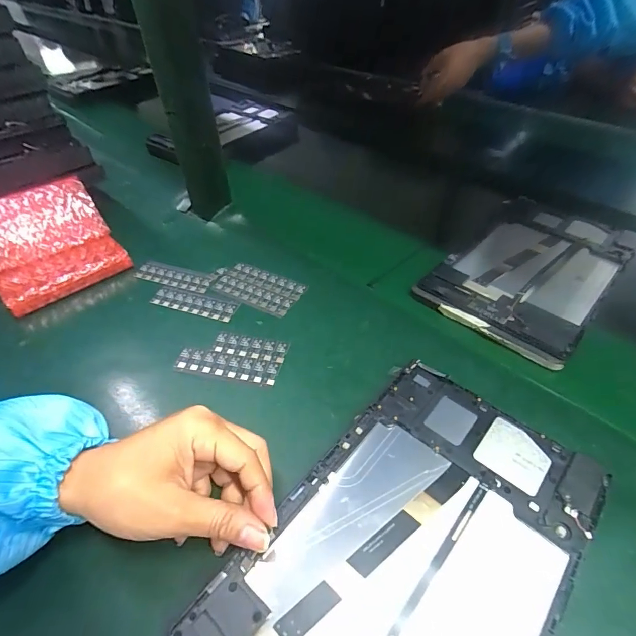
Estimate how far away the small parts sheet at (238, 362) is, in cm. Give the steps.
Opposite edges: (179, 352), (280, 370)
Physical size ≈ 9.2 cm
Size in the image = sqrt((280 - 179)^2 + (370 - 352)^2) = 103 px
Focal length ≈ 390 px
Depth = focal length * physical size / size in the image = 390 * 9.2 / 103 = 34.8 cm
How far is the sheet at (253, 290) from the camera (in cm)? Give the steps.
Opposite edges: (216, 270), (297, 302)
Physical size ≈ 9.3 cm
Size in the image = sqrt((297 - 216)^2 + (302 - 270)^2) = 87 px
Depth = focal length * physical size / size in the image = 390 * 9.3 / 87 = 41.7 cm
